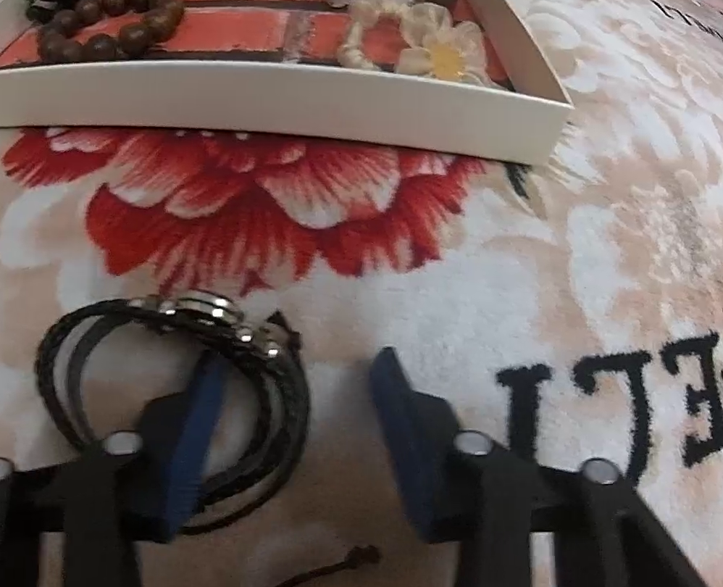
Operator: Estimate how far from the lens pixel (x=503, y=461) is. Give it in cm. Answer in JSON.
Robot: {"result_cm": 7.7}
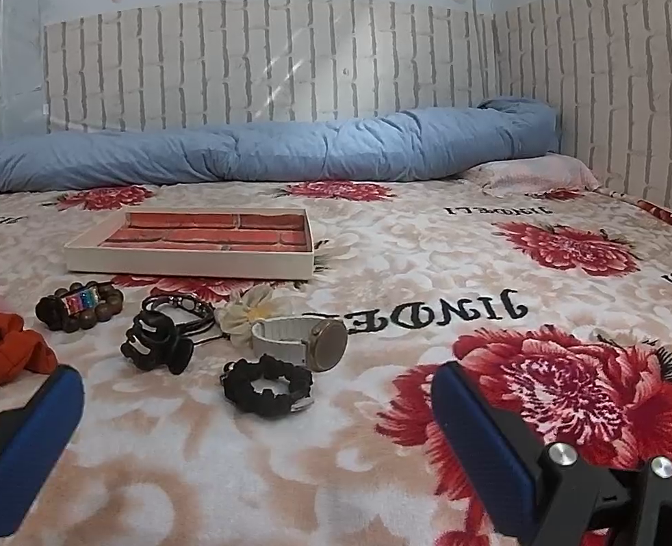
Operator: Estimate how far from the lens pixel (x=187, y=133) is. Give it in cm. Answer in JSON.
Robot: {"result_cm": 111.1}
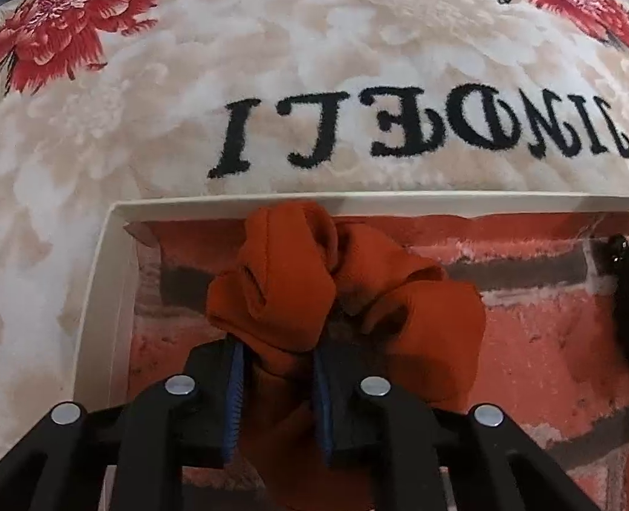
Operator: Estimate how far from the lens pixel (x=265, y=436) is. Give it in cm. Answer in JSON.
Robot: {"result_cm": 9.1}
